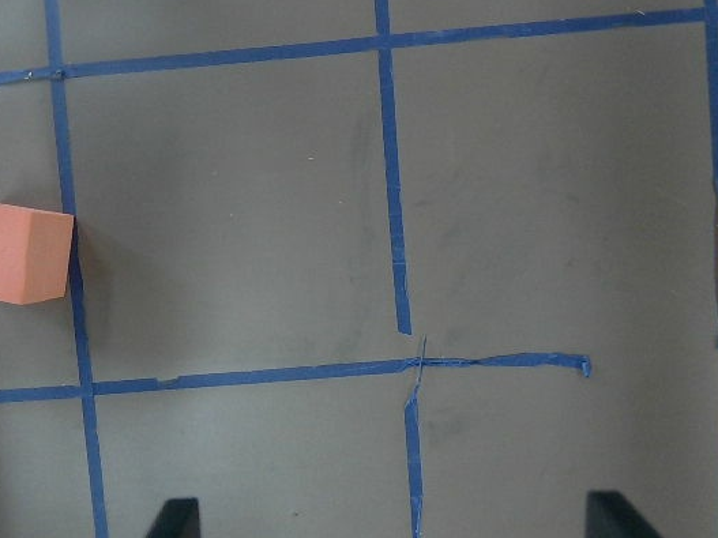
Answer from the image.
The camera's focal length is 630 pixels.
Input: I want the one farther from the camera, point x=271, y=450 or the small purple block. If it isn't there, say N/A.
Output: N/A
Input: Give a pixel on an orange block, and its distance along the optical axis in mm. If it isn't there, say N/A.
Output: x=6, y=251, 405 millimeters
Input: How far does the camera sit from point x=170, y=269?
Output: 465 millimeters
